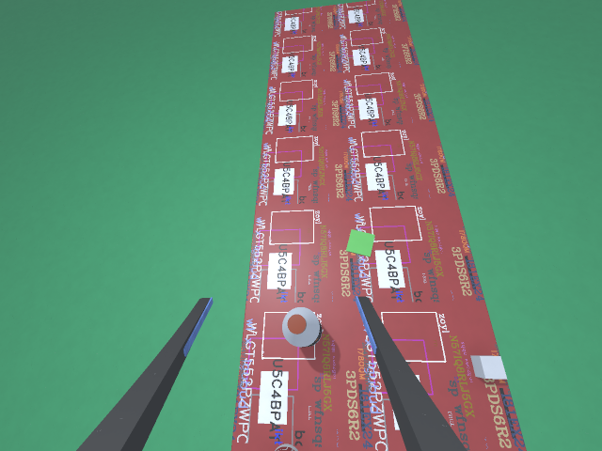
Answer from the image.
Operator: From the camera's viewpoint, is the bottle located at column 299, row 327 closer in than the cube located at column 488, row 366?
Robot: Yes
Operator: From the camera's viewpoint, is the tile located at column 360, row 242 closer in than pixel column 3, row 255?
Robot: Yes
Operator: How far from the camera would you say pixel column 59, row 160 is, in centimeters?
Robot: I'd estimate 207.1 cm.
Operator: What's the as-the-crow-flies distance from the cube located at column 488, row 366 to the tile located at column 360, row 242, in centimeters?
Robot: Approximately 34.6 cm.
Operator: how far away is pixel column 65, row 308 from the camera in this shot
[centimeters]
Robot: 153.2 cm.
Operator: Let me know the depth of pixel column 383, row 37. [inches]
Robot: Approximately 39.5 in.
